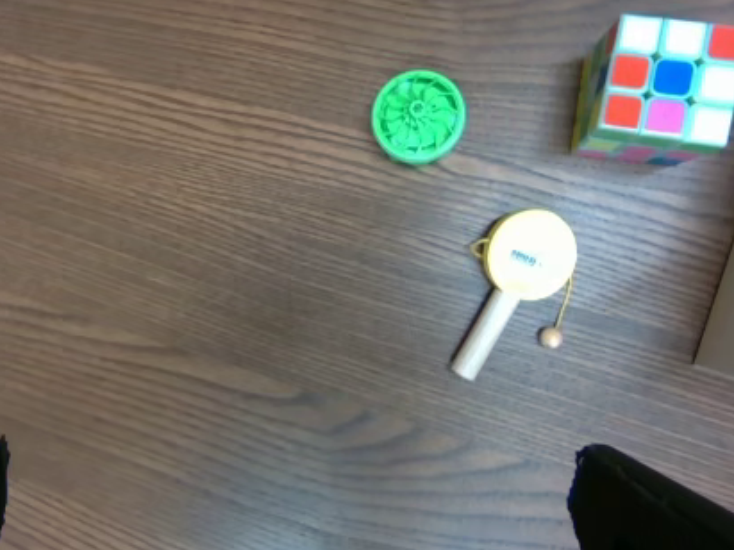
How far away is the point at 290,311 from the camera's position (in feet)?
1.17

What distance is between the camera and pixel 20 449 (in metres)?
0.37

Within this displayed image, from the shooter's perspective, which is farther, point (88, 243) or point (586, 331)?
point (88, 243)

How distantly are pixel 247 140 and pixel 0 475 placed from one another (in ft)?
0.96

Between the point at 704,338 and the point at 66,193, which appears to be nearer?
the point at 704,338

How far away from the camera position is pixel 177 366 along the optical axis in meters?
0.36

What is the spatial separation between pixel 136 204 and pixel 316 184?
0.12 meters

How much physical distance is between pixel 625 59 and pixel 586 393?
178mm

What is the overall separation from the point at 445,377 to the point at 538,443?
63mm

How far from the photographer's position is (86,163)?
1.201 feet

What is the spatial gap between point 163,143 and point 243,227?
0.255 ft

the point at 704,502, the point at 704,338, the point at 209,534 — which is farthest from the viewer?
the point at 209,534

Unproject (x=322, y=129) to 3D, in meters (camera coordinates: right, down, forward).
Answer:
(-0.028, -0.090, 0.354)

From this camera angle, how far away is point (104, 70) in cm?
36.5

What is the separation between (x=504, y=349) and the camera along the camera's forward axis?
347mm

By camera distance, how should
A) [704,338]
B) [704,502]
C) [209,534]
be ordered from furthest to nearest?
[209,534] → [704,338] → [704,502]

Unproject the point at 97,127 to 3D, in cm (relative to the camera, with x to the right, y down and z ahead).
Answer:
(-18.0, -9.8, 36.5)

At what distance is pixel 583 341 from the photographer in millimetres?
344

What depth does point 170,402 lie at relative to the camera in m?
0.36

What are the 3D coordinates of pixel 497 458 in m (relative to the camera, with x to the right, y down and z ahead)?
(0.073, 0.105, 0.348)

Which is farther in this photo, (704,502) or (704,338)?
(704,338)

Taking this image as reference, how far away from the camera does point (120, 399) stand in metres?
0.36

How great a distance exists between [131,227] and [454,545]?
0.912 ft
